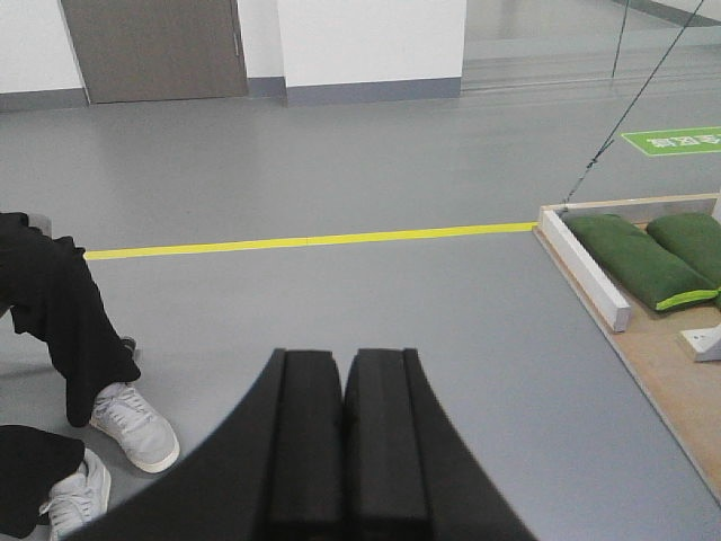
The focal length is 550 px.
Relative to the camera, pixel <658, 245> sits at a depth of 1.59 meters.
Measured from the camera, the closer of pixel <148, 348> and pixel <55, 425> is pixel <55, 425>.
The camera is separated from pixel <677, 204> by 1.79 meters.
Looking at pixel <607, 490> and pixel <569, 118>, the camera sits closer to pixel <607, 490>.
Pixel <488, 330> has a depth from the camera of 1.45 meters.
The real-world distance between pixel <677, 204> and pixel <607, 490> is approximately 1.09 meters.
